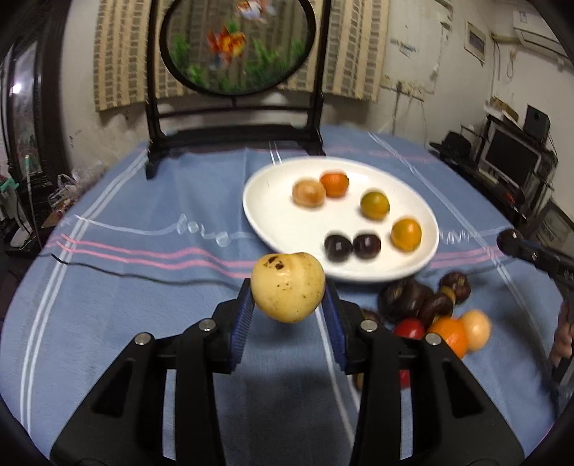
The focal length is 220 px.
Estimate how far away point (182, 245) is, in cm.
21.4
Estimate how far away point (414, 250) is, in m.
0.225
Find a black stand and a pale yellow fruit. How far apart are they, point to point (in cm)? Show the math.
Black stand: pixel (237, 46), depth ~ 30.4 cm
Pale yellow fruit: pixel (287, 286), depth ~ 9.7 cm
Difference across the image ~ 37.9 cm
Depth difference = 30.4 - 9.7 = 20.7 cm
Distance = sqrt(difference across the image**2 + depth difference**2) = sqrt(37.9**2 + 20.7**2) = 43.2 cm
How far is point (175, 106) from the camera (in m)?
0.879
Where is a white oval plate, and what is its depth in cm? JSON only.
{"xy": [272, 211], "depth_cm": 28.1}
